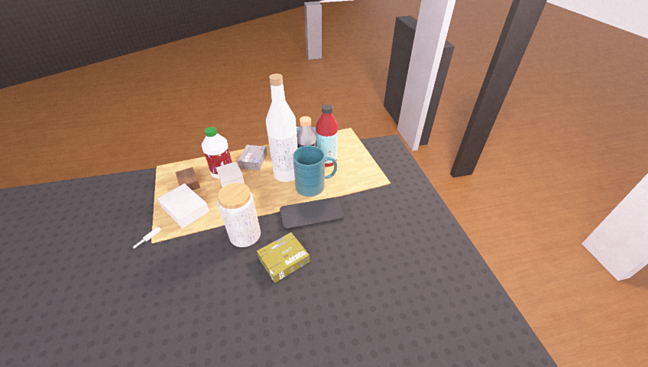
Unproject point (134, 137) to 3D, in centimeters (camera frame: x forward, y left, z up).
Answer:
(220.5, 132.1, 32.3)

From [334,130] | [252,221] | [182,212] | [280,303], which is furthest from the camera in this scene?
[334,130]

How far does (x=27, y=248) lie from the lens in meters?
0.753

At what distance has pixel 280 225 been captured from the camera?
80.2cm

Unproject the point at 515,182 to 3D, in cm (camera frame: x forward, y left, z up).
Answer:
(186.7, -113.2, 0.7)

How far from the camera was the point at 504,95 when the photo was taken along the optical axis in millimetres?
1548

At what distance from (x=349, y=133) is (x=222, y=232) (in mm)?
545

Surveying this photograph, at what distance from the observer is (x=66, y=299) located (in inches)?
26.02

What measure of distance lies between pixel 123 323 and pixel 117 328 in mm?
12

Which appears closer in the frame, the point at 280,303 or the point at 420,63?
the point at 280,303

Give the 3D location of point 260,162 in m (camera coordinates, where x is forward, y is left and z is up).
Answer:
(0.955, 0.191, 0.064)

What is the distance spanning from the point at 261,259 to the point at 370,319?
262mm

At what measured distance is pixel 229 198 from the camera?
0.665 m

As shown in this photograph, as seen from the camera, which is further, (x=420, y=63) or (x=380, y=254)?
(x=420, y=63)

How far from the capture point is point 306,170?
2.645ft

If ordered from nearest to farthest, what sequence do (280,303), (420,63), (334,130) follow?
(280,303), (334,130), (420,63)

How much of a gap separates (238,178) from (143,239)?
27.1cm

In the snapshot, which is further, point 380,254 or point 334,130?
point 334,130

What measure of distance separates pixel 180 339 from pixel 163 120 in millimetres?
2133

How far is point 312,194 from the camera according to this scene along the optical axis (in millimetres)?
868

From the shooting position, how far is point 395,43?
6.982 ft

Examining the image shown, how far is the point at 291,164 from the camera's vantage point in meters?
0.879

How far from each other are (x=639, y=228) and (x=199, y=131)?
2449 millimetres
